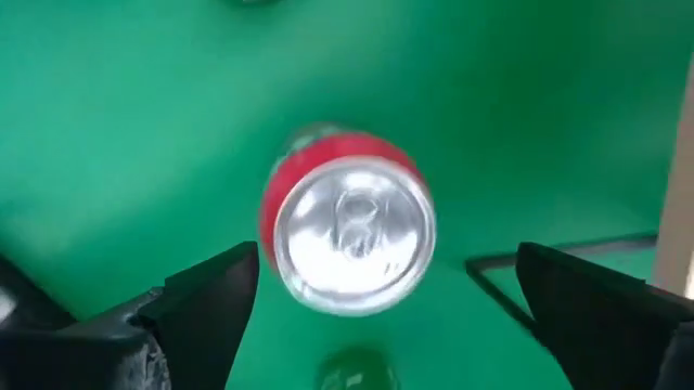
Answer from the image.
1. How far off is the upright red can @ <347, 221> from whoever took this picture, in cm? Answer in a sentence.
Looking through the camera, the upright red can @ <347, 221> is about 10.3cm away.
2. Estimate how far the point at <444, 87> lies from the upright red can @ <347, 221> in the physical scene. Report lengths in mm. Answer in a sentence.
Measured point to point, the upright red can @ <347, 221> and the point at <444, 87> are 152mm apart.
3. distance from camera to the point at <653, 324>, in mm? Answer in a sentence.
From the lens, the point at <653, 324> is about 61mm away.
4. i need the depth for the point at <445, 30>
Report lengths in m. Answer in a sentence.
Measured from the camera, the point at <445, 30> is 0.211m away.
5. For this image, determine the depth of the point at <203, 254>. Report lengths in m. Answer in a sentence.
From the lens, the point at <203, 254> is about 0.223m away.
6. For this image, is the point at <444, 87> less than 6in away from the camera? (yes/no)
no
